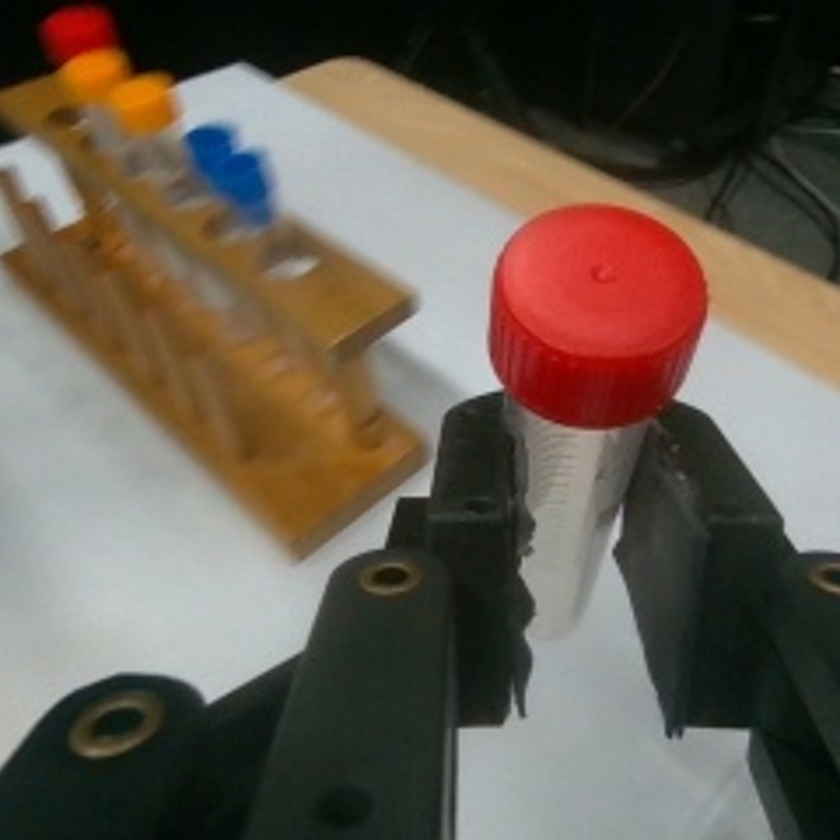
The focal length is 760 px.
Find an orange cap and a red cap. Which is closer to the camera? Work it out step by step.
Orange cap: at (145, 103), depth ≈ 25.2 cm
Red cap: at (596, 285), depth ≈ 6.5 cm
Depths: 6.5 < 25.2
Answer: red cap
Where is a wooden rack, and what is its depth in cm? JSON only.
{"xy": [264, 393], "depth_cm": 31.3}
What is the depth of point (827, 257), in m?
1.463
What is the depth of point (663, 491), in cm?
8.3
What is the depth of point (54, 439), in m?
0.315
